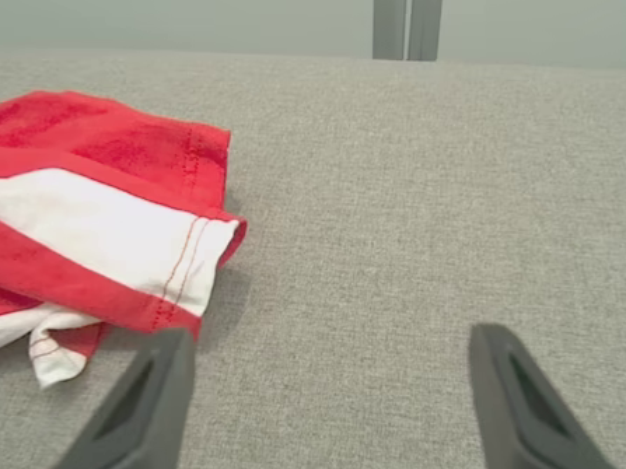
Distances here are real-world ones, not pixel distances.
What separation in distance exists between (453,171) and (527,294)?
3.74 inches

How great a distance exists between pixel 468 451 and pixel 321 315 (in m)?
0.08

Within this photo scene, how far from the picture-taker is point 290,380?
258 millimetres

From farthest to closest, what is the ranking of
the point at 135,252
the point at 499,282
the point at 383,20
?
the point at 383,20
the point at 499,282
the point at 135,252

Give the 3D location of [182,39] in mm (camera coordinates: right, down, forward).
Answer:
(-153, -228, 832)

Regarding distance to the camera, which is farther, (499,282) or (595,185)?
(595,185)

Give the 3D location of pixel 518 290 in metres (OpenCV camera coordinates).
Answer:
(0.087, 0.024, 0.293)

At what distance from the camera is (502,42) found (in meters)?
0.78

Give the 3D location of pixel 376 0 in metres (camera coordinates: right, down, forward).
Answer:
(0.069, -0.254, 0.778)

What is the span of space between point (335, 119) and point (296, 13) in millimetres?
422

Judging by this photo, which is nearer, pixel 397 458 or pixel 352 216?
pixel 397 458

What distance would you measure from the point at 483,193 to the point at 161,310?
17.3 cm

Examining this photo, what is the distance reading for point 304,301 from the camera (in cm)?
28.9

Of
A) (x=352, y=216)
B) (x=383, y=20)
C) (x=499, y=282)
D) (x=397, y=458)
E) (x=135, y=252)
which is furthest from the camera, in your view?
(x=383, y=20)

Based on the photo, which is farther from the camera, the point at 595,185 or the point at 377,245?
the point at 595,185

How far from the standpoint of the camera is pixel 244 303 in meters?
0.29

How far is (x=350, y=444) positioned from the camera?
237mm

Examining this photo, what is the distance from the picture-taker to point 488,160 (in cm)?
37.3

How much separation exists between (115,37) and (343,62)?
439 millimetres

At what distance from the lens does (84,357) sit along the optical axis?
264mm

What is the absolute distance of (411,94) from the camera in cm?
44.7

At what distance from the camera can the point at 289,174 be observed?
364 mm

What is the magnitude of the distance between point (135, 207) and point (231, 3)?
58.0 centimetres
